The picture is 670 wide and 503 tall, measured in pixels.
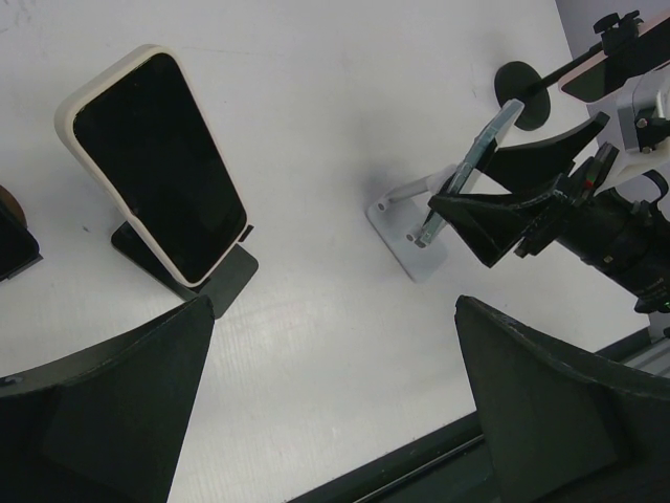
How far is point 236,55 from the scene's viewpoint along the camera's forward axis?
0.429 meters

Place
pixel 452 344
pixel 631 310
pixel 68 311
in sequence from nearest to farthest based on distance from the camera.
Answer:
pixel 68 311, pixel 452 344, pixel 631 310

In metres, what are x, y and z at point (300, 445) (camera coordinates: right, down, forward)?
(-0.035, 0.177, 0.387)

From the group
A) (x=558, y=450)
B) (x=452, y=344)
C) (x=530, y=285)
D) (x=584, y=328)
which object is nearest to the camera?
(x=558, y=450)

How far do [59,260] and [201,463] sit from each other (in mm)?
203

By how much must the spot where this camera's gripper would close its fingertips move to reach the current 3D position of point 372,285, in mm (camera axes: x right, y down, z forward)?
(40, 13, 306)

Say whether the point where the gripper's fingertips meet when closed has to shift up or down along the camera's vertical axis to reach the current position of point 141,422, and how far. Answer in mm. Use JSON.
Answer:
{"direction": "down", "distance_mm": 22}

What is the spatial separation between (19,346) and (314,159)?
0.311 metres

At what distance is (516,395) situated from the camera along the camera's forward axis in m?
0.098

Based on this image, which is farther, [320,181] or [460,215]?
[320,181]

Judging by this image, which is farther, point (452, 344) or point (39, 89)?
point (452, 344)

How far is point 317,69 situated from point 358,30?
0.093 m

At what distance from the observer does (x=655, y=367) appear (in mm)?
688

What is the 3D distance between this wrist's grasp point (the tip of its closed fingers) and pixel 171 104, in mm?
156

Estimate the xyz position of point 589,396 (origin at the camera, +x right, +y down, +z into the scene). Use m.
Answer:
(0.043, 0.024, 0.070)

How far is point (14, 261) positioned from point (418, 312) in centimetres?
37.9

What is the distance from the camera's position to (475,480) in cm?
47.0

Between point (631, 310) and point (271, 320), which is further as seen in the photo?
point (631, 310)

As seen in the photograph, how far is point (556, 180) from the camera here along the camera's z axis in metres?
0.289

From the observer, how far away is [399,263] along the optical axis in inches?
18.85

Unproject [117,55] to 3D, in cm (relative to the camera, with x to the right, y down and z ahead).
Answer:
(-20.2, -18.6, 37.3)

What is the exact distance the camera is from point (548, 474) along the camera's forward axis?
3.32 inches

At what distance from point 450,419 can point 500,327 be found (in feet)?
1.345

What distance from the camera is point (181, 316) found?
0.398 ft

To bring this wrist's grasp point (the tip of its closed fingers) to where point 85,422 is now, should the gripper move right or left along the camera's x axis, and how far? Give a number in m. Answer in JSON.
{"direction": "left", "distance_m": 0.045}

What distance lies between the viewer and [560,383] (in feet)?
0.260

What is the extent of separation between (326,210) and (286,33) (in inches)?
8.23
